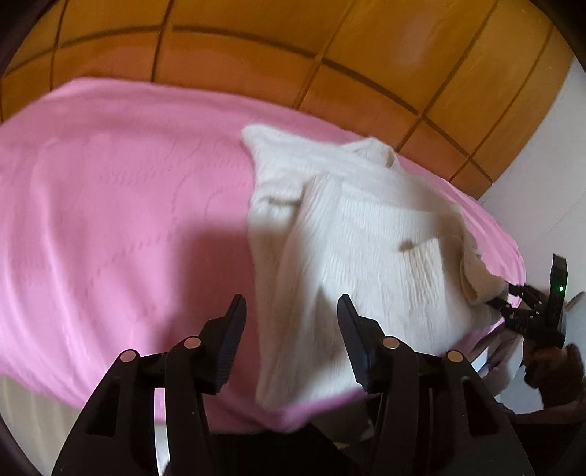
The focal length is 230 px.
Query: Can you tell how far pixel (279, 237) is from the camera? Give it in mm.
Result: Approximately 179 millimetres.
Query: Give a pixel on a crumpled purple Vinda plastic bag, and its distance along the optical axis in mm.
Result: Crumpled purple Vinda plastic bag not visible.
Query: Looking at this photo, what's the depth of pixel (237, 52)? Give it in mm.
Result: Approximately 365 millimetres.
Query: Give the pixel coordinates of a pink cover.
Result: (110, 205)
